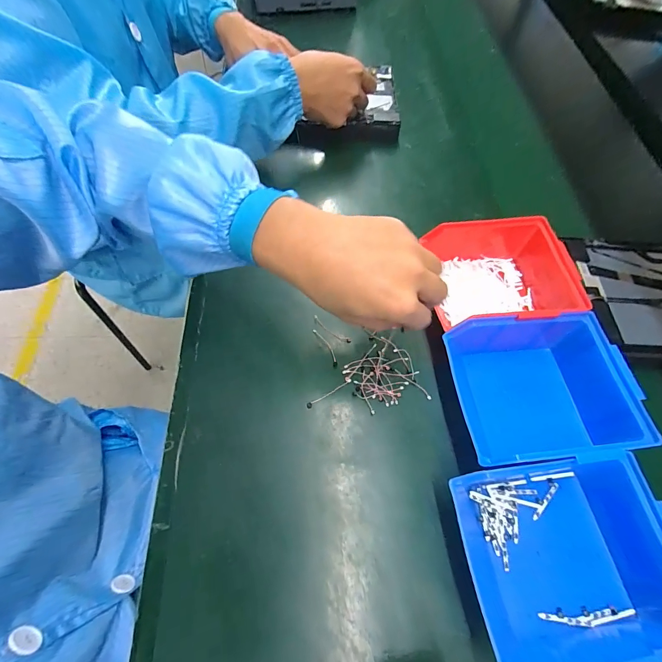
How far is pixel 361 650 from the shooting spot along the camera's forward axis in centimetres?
25.1

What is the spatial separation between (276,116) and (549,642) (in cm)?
54.7

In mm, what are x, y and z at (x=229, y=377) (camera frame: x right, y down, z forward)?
(-101, 46, 348)

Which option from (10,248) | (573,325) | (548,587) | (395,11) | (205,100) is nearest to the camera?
(10,248)

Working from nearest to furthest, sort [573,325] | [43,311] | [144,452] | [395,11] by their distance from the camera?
[573,325], [144,452], [395,11], [43,311]

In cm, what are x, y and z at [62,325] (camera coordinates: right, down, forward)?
(-86.5, -1.8, 112.9)

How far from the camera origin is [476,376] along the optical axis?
0.362 metres

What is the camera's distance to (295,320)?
1.236 ft

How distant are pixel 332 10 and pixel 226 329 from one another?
0.708 m

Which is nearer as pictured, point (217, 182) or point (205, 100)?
point (217, 182)

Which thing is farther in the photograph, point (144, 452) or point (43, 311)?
point (43, 311)

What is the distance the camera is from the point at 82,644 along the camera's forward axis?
0.853ft

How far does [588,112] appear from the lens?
4.653 feet

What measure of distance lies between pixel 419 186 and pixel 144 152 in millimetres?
357

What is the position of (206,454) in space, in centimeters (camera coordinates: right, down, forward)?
(-10.9, 10.9, 30.9)

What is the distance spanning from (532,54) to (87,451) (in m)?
1.972

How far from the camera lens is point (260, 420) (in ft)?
1.078

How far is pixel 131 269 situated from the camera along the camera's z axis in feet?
1.995

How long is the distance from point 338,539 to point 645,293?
1.402 ft

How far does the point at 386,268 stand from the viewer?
23.9 cm

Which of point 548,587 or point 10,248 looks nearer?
point 10,248

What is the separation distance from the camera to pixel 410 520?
290 mm

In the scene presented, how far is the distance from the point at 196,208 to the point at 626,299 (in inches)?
17.83
